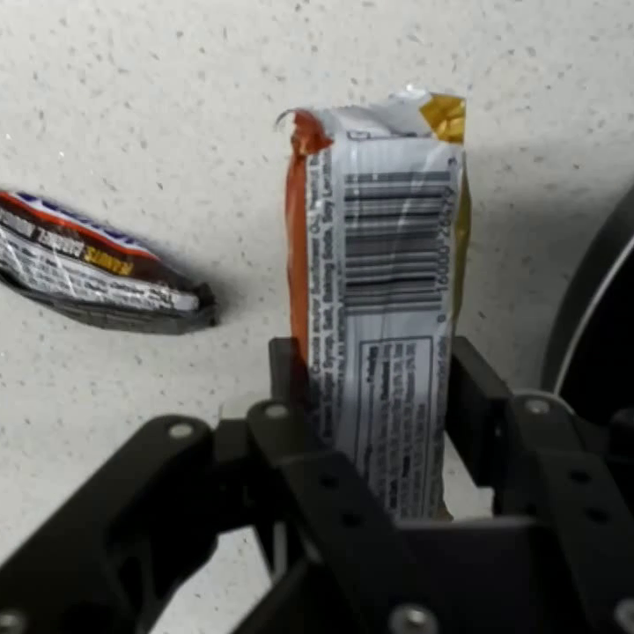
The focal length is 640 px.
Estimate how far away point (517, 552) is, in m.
0.089
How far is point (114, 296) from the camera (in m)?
0.237
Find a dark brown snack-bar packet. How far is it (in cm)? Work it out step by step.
Pixel: (65, 258)
Edge pixels: (35, 300), (77, 212)
Span in pixels = √((77 − 35)² + (300 − 212)²) = 98 px
Physical span ≈ 3.7 cm
Distance from the camera = focal length × physical span / span in pixels = 640 × 3.7 / 98 = 24.2 cm
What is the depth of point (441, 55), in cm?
21.9
